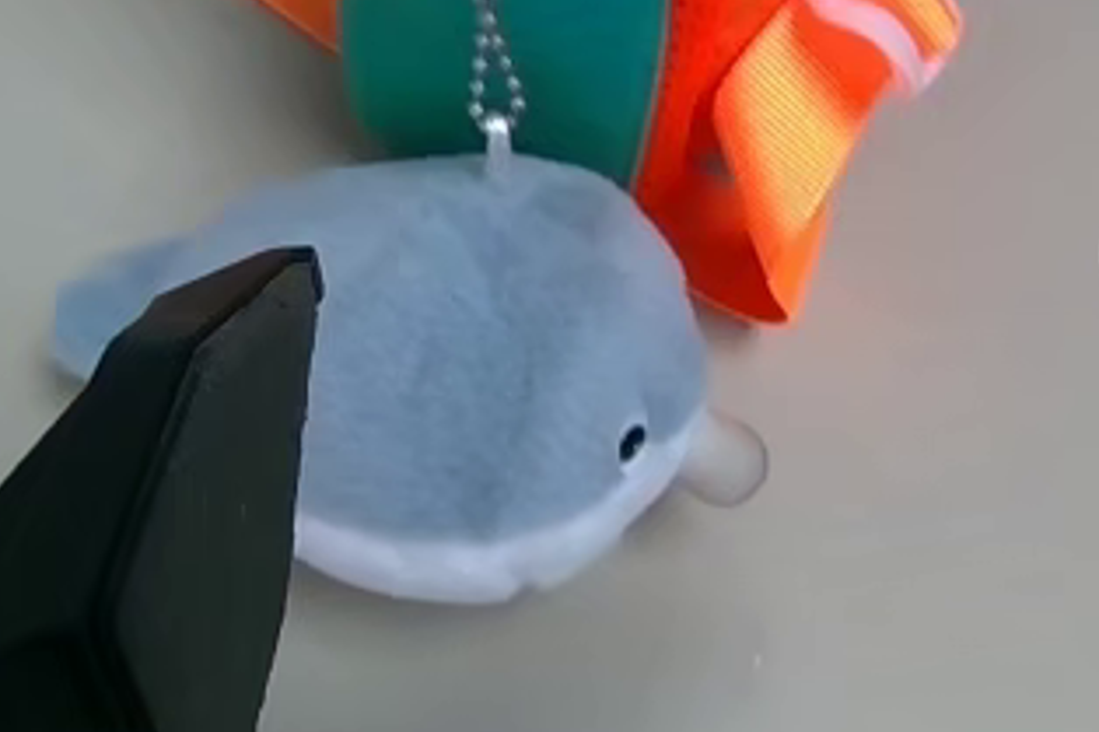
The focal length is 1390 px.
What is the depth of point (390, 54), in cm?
22.6
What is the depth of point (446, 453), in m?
0.202
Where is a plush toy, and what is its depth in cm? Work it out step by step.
Pixel: (512, 362)
Edges: (309, 177), (496, 600)
Size in pixels = √((496 - 309)² + (600 - 177)²) = 462 px
True size ≈ 7.5 cm
Depth = focal length × true size / size in pixels = 1390 × 7.5 / 462 = 22.6 cm
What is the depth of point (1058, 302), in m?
0.286
